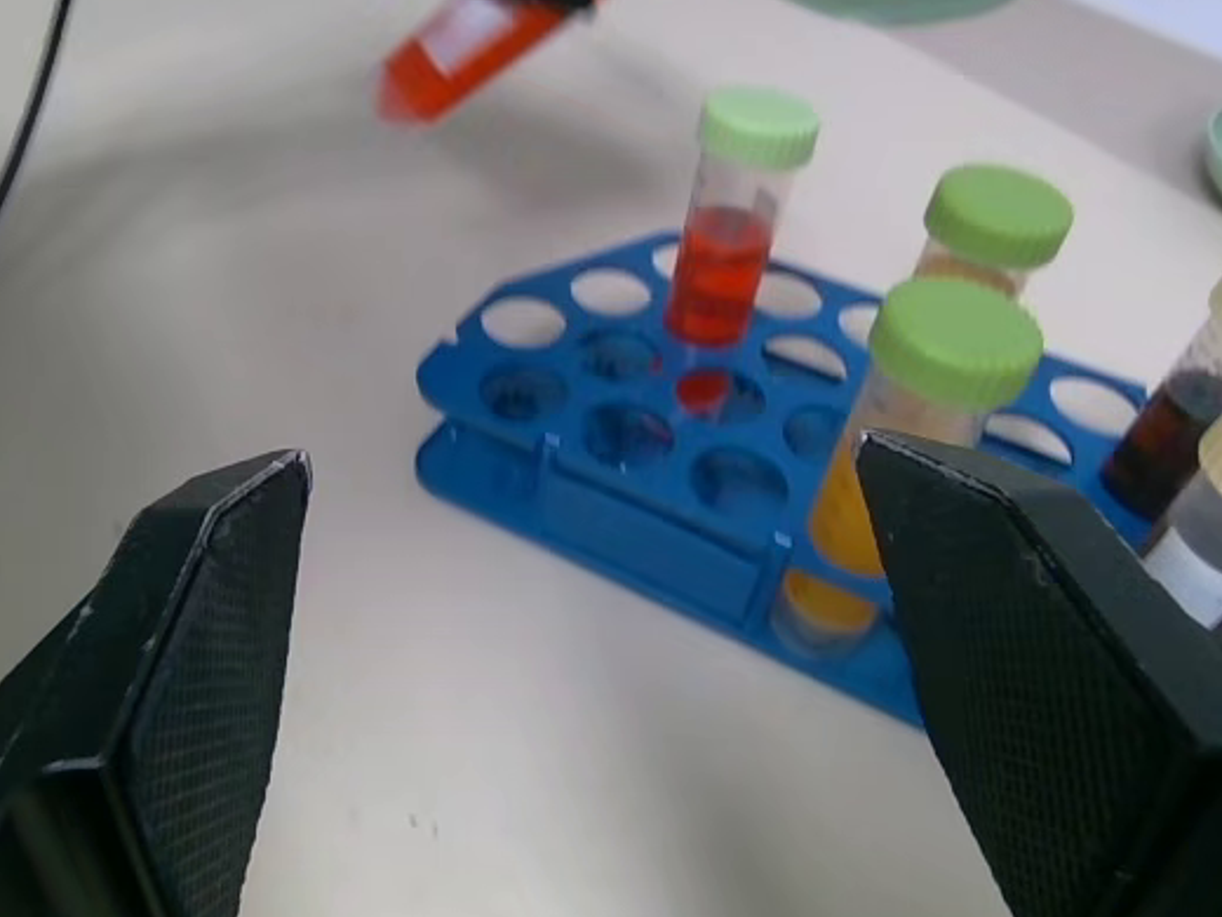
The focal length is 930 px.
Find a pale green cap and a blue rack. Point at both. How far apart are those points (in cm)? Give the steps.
Pale green cap: at (952, 342), depth ≈ 19.0 cm
Blue rack: at (567, 438), depth ≈ 26.3 cm
Gap in the image plane ≈ 7.7 cm
Depth gap = 26.3 - 19.0 = 7.3 cm
Straight-line distance = √(gap in the image plane² + depth gap²) = √(7.7² + 7.3²) = 10.6 cm
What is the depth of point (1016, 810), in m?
0.07
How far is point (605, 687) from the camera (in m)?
0.25
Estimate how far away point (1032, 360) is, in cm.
18.7
